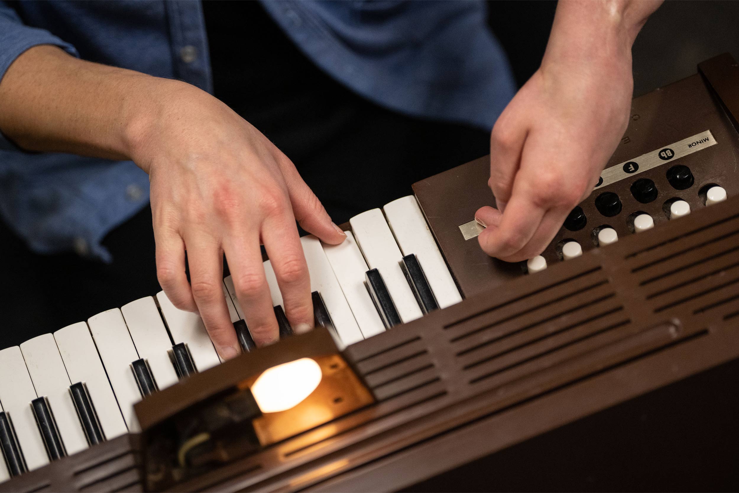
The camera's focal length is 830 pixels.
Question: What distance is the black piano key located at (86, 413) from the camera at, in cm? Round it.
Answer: 51 centimetres

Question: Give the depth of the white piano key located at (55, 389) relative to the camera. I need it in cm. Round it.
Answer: 52 centimetres

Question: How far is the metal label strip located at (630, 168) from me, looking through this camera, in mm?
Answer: 522 millimetres

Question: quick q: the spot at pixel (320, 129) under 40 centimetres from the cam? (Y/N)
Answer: N

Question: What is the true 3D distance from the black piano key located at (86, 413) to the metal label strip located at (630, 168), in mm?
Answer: 369 millimetres

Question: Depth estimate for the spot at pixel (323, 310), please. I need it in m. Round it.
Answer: 0.52 metres

